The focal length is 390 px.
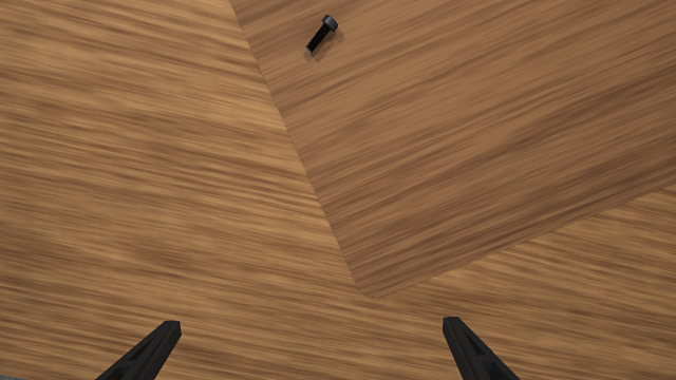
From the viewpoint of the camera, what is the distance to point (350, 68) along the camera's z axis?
0.310 m

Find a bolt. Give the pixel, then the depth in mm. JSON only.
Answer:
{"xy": [322, 33], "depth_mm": 294}

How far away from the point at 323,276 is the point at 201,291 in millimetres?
113

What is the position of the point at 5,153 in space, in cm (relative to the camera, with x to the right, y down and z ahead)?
(-27.5, -3.0, 32.1)

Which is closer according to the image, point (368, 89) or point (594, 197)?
point (368, 89)

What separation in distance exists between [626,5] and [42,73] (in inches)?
18.25

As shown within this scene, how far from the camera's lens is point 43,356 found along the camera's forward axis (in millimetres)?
367

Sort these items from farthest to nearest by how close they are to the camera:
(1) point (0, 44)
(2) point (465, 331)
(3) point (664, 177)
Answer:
(3) point (664, 177) > (1) point (0, 44) > (2) point (465, 331)

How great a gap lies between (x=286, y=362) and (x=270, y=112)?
238 mm

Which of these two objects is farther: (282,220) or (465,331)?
(282,220)

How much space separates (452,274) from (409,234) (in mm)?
58

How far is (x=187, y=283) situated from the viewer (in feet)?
1.158

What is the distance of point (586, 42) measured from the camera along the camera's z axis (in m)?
0.310

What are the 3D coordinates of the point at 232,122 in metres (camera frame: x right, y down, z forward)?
(-0.087, -0.055, 0.319)

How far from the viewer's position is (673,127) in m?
0.328

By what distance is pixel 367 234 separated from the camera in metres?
0.344

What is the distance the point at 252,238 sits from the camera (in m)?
0.344

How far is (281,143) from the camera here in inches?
12.77
